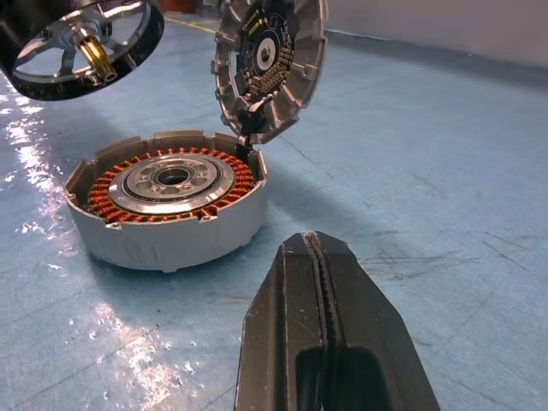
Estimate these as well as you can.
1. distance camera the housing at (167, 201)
I'd estimate 151 mm.
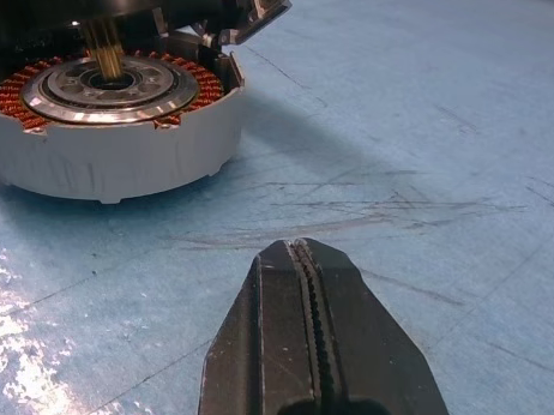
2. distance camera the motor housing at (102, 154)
I'd estimate 129 mm.
